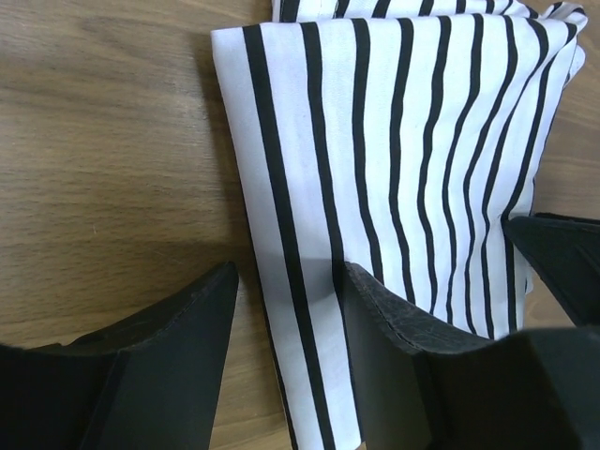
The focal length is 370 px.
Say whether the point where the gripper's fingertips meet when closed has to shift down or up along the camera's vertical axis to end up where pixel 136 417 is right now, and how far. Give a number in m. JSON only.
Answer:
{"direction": "down", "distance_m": 0.017}

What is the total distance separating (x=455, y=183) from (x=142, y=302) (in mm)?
169

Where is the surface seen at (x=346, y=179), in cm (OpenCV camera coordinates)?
(1.9, -2.2, 16.0)

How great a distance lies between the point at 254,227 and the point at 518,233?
158mm

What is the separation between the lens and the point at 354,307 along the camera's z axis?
0.112 m

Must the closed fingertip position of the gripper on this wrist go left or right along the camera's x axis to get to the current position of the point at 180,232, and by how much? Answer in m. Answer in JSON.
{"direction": "left", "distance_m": 0.040}

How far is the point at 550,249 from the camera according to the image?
0.650ft

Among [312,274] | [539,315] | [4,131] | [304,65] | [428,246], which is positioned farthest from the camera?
[539,315]

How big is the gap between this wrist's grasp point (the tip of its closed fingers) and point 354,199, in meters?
0.045

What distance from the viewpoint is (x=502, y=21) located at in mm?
166

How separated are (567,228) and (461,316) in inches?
3.18

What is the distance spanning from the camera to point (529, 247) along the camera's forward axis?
20.6 centimetres

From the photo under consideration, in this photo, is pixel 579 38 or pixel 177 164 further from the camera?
pixel 579 38

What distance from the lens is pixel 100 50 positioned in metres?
0.110

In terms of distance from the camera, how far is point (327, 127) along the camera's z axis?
14.5 centimetres

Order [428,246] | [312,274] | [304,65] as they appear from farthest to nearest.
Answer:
[428,246] > [312,274] > [304,65]

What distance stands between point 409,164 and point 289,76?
8.0 cm

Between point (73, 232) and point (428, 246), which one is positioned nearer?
point (73, 232)

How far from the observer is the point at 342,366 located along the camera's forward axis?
17.7cm

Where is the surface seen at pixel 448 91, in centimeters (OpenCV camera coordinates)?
(6.9, -6.5, 17.1)

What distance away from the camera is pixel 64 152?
11.3 centimetres

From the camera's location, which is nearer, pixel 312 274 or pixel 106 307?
pixel 106 307

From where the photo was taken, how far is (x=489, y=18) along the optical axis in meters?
0.162

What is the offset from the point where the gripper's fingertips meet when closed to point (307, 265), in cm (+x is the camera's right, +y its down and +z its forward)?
(0.8, -0.1, 0.9)

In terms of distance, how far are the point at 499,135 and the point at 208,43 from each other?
0.539 ft

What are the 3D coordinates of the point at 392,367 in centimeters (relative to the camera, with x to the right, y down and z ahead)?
(1.6, 2.5, 6.6)

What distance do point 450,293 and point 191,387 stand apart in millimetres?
181
